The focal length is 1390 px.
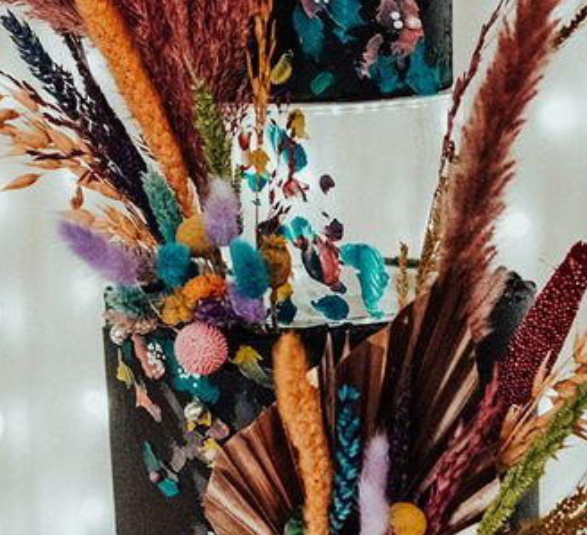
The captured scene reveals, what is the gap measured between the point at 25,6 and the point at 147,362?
211 mm

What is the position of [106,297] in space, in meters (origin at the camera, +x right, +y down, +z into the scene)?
(-0.11, 0.02, 0.84)

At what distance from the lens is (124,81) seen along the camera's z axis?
709 mm

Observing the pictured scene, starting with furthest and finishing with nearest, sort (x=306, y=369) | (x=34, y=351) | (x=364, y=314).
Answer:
1. (x=34, y=351)
2. (x=364, y=314)
3. (x=306, y=369)

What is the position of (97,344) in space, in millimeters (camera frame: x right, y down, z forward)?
(-294, 114, 2108)

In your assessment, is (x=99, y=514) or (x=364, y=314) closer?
(x=364, y=314)

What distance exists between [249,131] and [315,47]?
0.22ft

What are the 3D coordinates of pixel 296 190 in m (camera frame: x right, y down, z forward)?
(0.00, -0.04, 0.79)

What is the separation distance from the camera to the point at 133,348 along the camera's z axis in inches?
31.9

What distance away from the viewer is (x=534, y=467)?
689mm

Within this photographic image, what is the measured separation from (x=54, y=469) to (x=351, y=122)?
1.14m

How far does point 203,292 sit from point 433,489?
16 cm

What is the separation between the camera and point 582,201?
90.4 inches

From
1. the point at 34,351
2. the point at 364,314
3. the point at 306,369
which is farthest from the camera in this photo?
the point at 34,351

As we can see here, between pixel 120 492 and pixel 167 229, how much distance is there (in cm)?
19

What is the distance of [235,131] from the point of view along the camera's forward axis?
0.75 meters

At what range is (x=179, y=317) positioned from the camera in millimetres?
759

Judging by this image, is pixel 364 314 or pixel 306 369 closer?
pixel 306 369

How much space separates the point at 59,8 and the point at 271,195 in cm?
16

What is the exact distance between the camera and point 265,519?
75 cm

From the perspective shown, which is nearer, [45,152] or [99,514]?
[45,152]

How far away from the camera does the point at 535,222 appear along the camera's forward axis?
229 centimetres

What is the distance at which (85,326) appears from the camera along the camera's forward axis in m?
2.09
